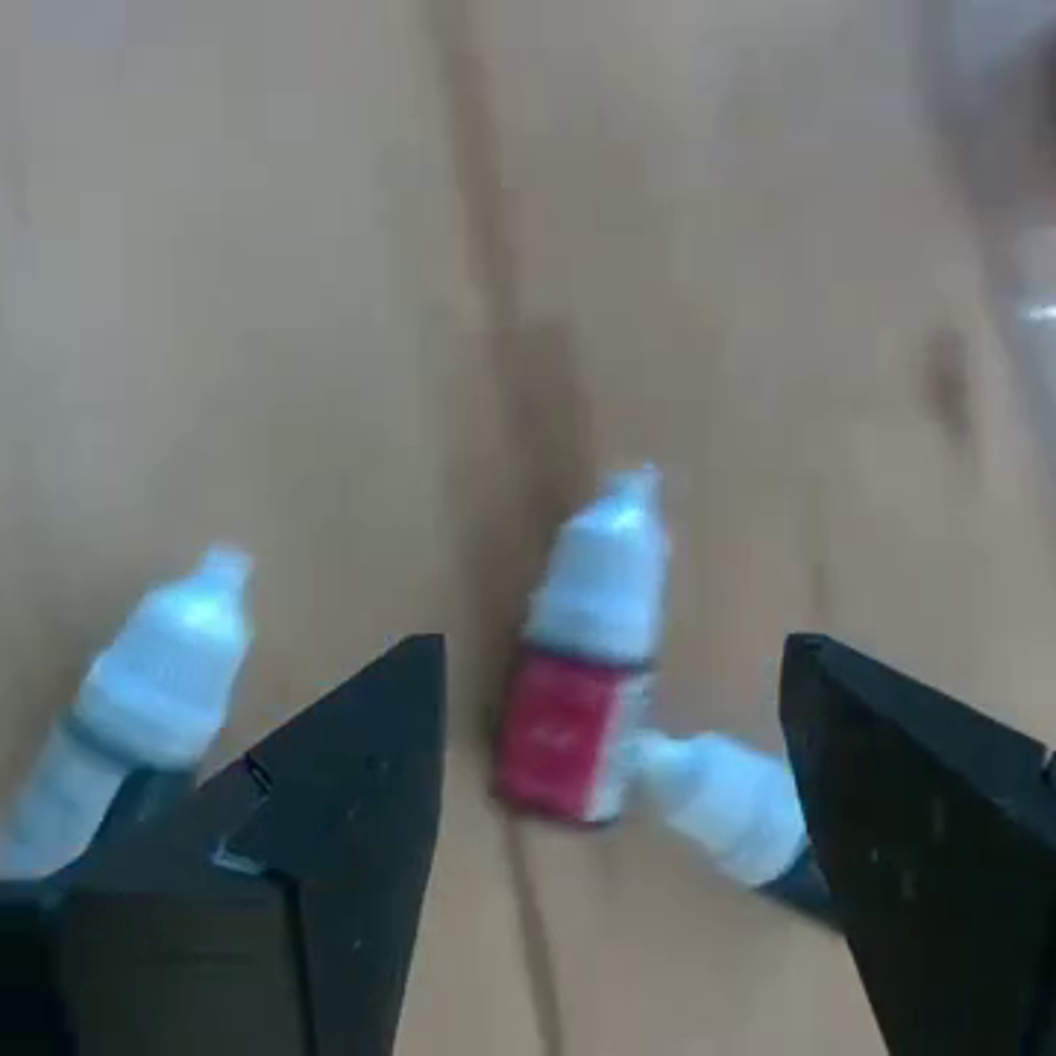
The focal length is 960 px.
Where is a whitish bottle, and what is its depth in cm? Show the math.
Pixel: (154, 699)
Endpoints: (77, 689), (201, 762)
Apparent size = √((201 − 77)² + (762 − 689)²) = 144 px
True size ≈ 1.7 cm
Distance from the camera = focal length × true size / apparent size = 960 × 1.7 / 144 = 11.3 cm
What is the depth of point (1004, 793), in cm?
6.9
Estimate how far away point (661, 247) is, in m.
0.14
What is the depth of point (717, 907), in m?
0.15
